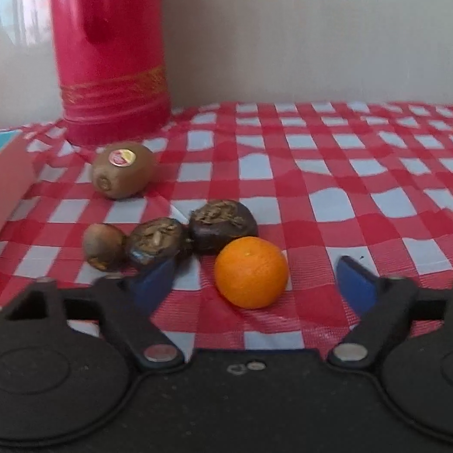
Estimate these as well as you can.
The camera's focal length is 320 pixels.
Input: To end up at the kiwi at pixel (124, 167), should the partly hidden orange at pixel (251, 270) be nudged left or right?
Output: Left.
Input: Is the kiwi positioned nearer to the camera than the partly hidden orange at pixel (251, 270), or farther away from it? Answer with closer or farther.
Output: Farther.
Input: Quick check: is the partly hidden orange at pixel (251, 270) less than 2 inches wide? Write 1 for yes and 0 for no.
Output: 1
